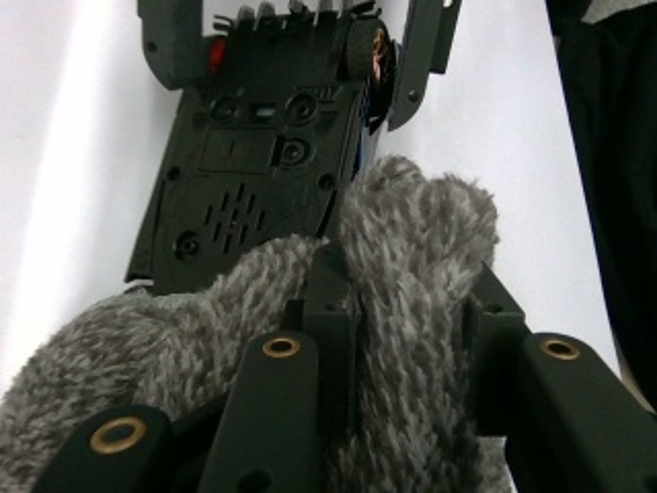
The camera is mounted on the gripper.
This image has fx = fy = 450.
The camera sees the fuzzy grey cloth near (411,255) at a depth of 81 millimeters.
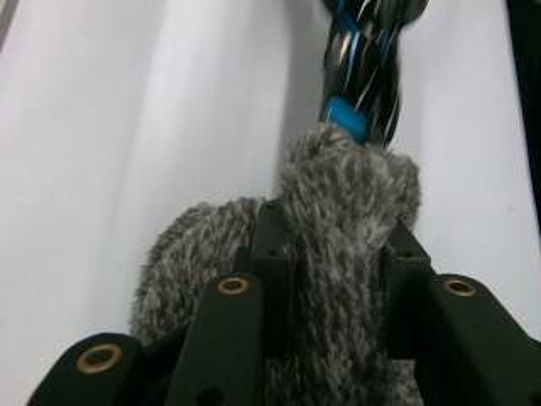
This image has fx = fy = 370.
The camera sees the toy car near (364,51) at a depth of 124 millimeters.
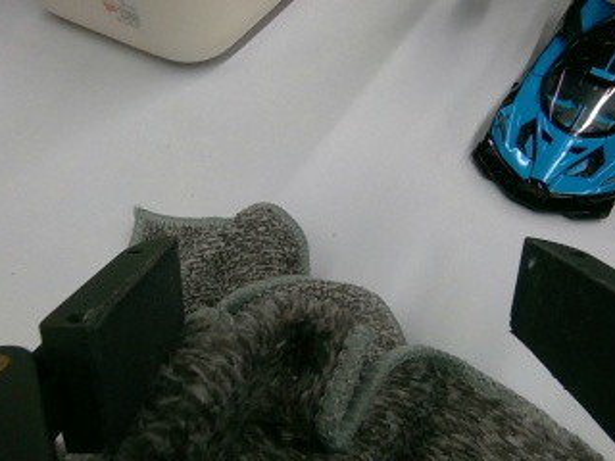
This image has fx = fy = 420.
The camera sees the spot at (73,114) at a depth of 250 millimeters.
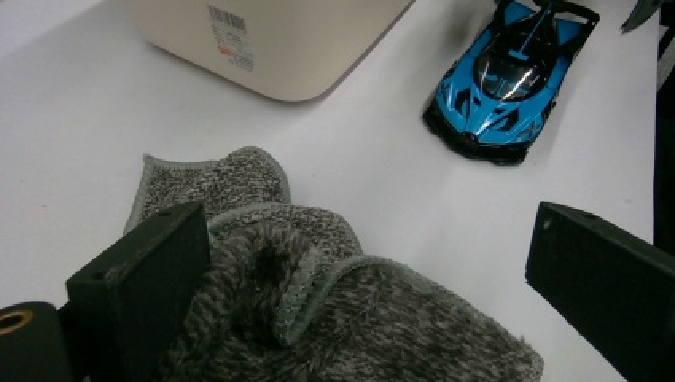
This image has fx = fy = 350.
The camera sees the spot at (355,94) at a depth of 241 millimeters.
